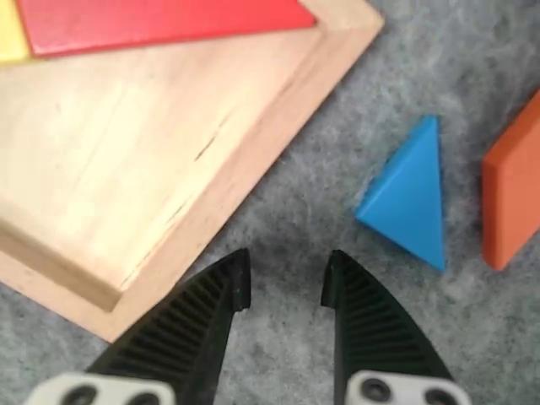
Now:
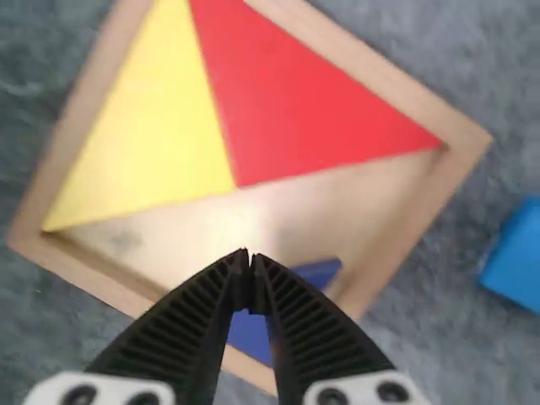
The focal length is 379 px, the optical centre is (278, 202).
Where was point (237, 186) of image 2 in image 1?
[35, 53]
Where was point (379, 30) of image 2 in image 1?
out of view
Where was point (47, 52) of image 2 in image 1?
out of view
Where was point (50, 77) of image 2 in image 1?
out of view
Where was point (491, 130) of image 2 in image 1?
[390, 21]
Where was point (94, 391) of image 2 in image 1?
on the gripper
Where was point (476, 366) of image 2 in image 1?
hidden
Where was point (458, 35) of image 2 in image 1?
out of view
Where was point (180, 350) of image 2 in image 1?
on the gripper
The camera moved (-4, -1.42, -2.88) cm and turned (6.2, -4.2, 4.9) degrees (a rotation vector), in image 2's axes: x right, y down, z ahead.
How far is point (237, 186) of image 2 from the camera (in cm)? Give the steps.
Match in image 1: (35, 53)
Lens distortion: small
With the camera's turn undone = (35, 53) rotated by (-6.2, 4.2, -4.9) degrees = (70, 122)
Shift in x = 70 − 237 = -167 px
Pixels from centre = 70 − 278 = -208 px
Depth = (focal length × move right − pixels from centre × move ahead) ÷ shift = (379 × (-4) − (-208) × (-2.88)) ÷ (-167) = (-1516 − 599.04) ÷ (-167) = -2115.04 ÷ (-167) = 12.7 cm
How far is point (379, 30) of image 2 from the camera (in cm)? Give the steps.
Match in image 1: out of view, so can't triangulate
Depth by eye ≈ 12.4 cm
